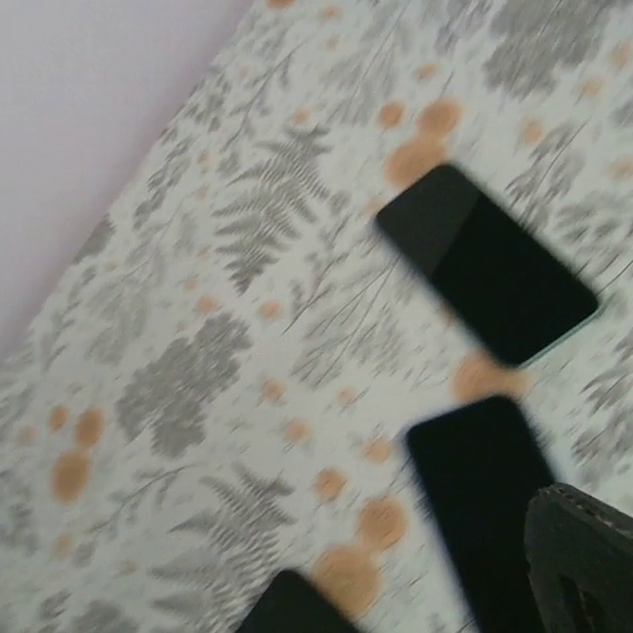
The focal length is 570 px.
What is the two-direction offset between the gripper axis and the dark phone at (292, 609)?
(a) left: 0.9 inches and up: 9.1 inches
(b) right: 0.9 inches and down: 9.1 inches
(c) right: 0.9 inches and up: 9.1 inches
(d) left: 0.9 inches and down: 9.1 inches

(b) right: 0.9 inches and down: 9.1 inches

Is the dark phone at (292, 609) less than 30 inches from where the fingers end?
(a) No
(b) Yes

(b) Yes

